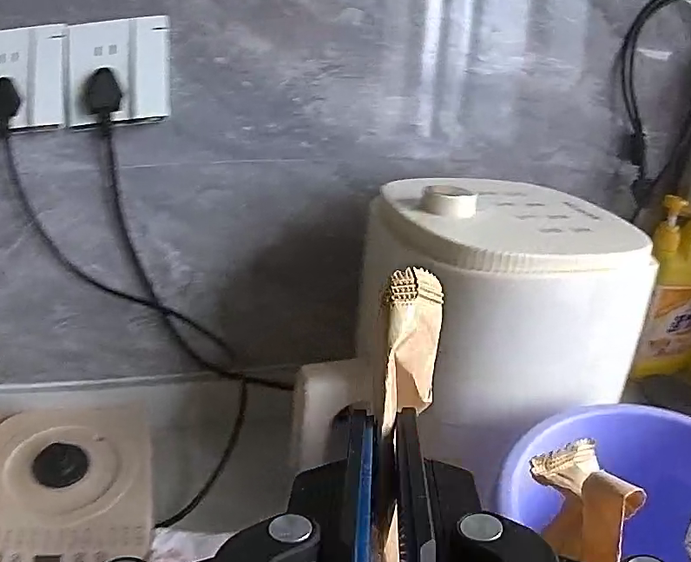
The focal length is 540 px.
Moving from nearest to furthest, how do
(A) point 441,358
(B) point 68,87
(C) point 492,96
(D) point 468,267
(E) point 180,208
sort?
(D) point 468,267, (A) point 441,358, (B) point 68,87, (E) point 180,208, (C) point 492,96

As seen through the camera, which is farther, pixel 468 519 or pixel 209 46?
pixel 209 46

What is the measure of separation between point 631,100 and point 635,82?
2.4 cm

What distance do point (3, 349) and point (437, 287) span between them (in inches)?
19.00

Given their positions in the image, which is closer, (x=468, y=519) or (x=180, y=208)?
(x=468, y=519)

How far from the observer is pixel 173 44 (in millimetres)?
390

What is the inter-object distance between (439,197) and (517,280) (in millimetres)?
88

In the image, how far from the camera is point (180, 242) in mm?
460

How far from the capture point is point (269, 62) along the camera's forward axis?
16.45 inches

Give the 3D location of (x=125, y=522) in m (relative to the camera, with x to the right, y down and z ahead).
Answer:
(-0.173, 0.185, 0.359)

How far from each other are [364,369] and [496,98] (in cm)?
29.1

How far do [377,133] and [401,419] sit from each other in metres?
0.392

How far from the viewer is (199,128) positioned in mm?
426

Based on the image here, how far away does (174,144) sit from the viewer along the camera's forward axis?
16.71 inches

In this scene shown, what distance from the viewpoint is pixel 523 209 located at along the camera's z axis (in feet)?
1.267

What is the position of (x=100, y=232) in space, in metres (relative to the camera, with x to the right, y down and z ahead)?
(-0.217, -0.043, 0.435)

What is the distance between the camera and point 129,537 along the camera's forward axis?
34.7cm

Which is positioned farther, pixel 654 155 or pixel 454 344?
pixel 654 155

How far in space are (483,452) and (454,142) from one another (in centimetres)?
29.4

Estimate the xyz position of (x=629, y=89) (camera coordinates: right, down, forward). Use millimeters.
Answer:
(315, -218, 510)

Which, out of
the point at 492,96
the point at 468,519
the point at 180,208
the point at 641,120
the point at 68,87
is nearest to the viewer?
the point at 468,519

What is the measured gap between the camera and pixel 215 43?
1.309 ft

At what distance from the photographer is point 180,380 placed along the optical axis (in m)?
0.507
